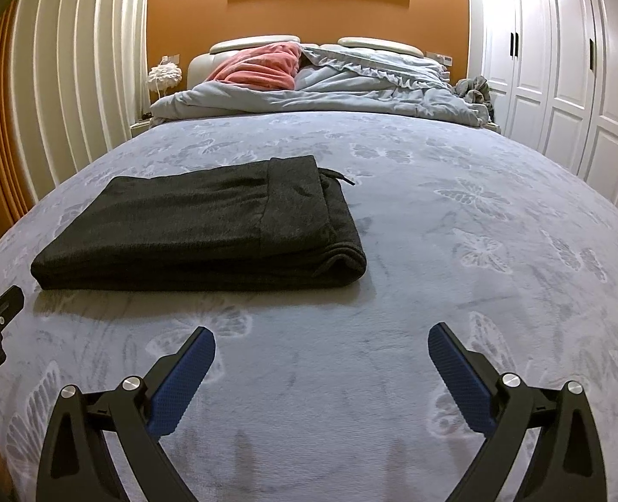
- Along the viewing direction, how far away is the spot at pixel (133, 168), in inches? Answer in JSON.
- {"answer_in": 18.2}
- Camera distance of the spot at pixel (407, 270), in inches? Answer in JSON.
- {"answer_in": 7.8}
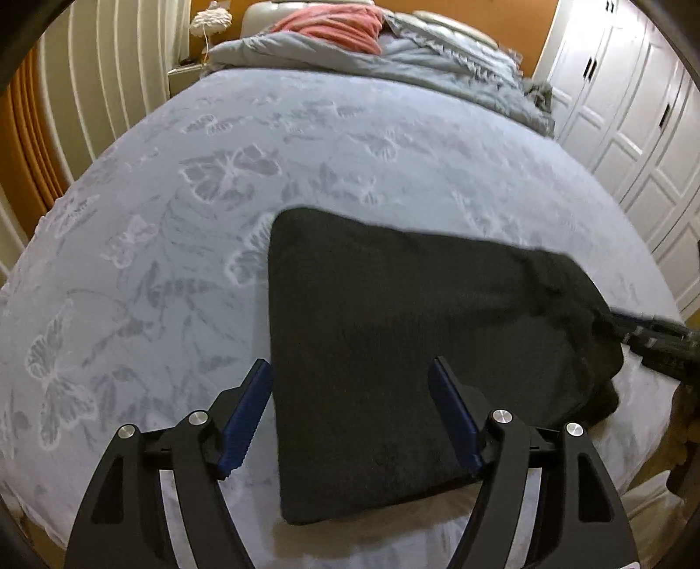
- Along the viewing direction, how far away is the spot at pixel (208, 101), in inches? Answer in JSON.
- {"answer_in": 18.1}
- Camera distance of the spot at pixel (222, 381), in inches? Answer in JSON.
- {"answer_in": 6.3}
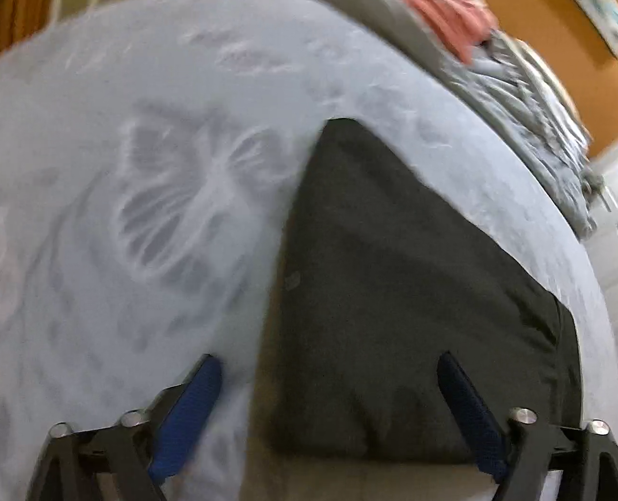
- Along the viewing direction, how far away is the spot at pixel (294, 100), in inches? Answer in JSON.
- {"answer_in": 9.8}
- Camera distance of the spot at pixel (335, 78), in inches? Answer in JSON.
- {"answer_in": 12.8}
